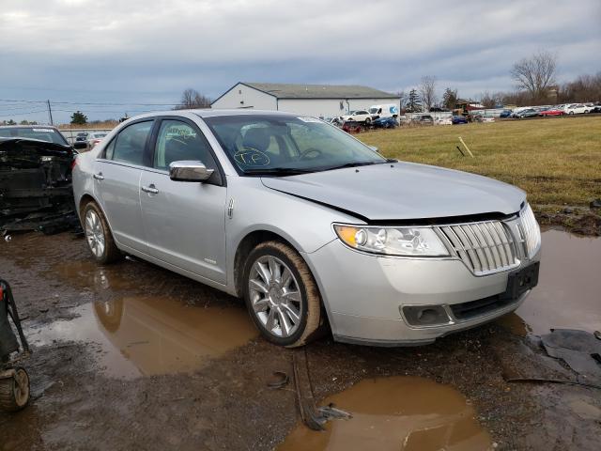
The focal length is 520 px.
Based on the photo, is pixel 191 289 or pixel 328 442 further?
pixel 191 289

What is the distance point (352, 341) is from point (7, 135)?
1070cm

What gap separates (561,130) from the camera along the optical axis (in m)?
26.6

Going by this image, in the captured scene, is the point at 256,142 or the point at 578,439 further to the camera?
the point at 256,142

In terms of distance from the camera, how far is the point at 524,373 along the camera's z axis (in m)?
3.12

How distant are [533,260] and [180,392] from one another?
2406 millimetres

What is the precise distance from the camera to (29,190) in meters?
7.86

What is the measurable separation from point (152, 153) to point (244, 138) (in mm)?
1028

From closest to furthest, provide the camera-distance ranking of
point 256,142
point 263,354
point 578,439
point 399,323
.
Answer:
point 578,439 → point 399,323 → point 263,354 → point 256,142

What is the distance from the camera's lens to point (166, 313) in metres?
4.38

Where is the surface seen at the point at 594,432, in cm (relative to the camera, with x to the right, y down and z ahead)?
(145, 102, 255)

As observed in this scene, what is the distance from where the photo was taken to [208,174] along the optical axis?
388 cm

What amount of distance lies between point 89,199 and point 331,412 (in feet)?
13.7

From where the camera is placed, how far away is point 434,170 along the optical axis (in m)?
4.23

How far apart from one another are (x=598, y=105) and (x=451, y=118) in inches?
837

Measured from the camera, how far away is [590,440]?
8.18ft

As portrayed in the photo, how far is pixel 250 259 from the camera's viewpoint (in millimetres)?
3637

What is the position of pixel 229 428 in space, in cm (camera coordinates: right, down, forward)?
(-37, 107, 272)

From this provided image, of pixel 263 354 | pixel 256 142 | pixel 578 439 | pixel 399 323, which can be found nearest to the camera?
pixel 578 439

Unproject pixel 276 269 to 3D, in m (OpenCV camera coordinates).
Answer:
(-0.16, 0.29, 3.46)

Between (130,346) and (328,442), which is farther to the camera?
(130,346)

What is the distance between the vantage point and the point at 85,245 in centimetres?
700

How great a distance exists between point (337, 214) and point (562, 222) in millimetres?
4681
